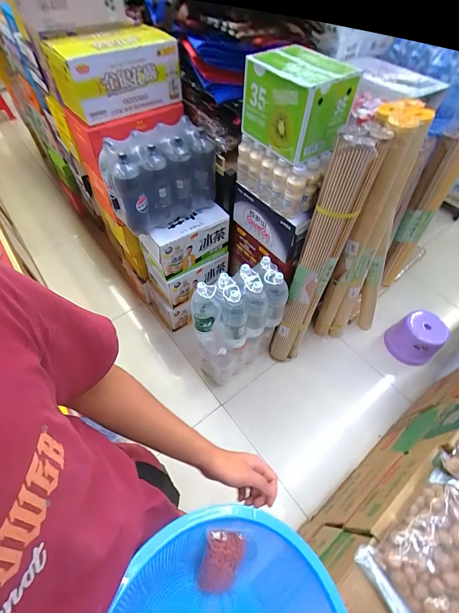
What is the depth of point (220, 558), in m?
0.43
